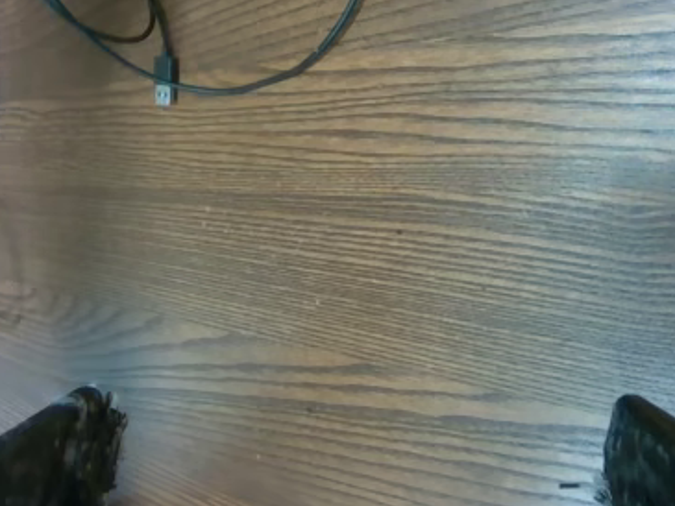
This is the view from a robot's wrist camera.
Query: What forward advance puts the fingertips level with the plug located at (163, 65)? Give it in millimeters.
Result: 308 millimeters.
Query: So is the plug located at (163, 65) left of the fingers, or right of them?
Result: Left.
